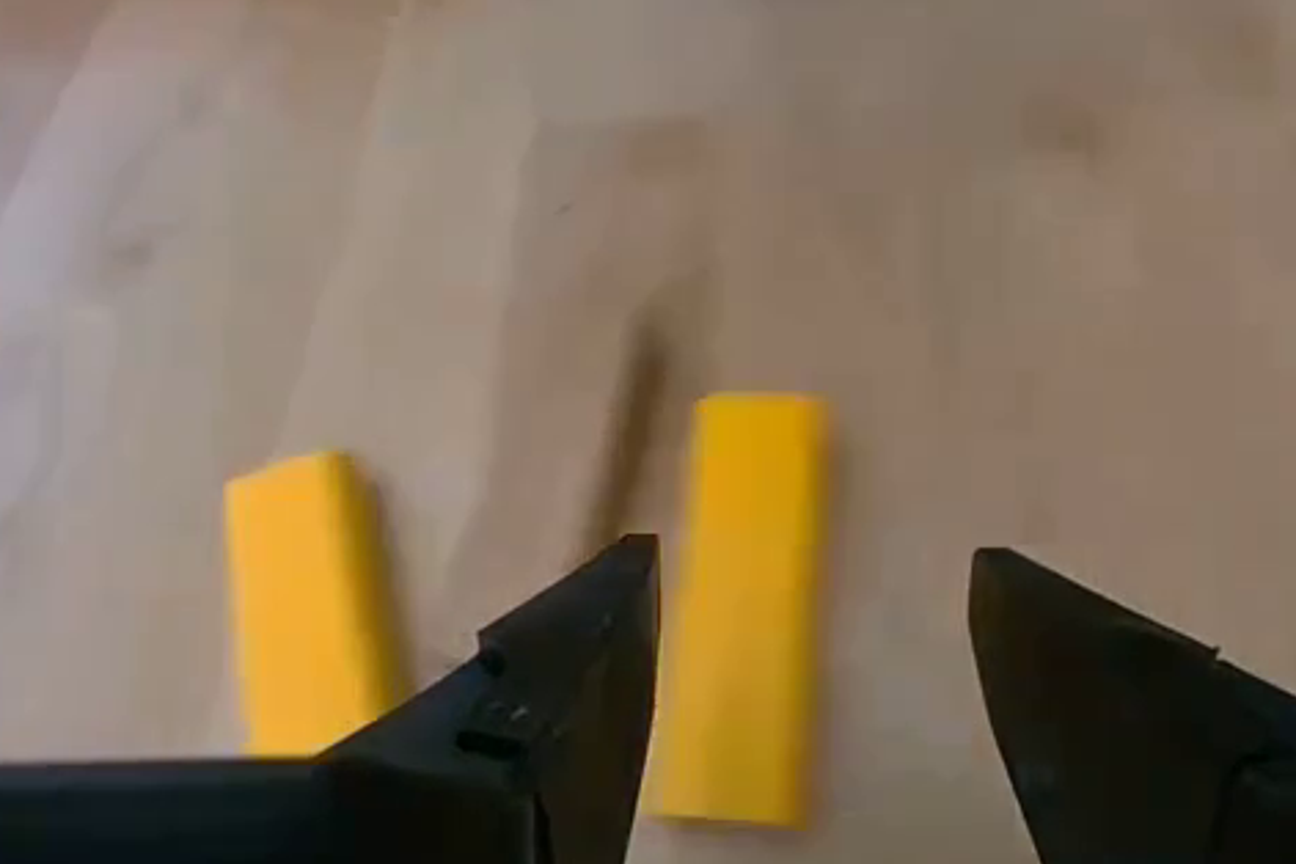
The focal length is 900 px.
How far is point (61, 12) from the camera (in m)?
0.27
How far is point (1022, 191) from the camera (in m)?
0.21
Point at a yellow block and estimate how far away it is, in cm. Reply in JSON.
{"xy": [741, 648], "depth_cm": 15.0}
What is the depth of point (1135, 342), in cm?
18.7
